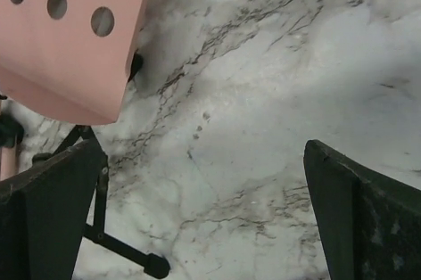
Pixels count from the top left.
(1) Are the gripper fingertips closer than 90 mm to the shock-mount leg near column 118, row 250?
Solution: No
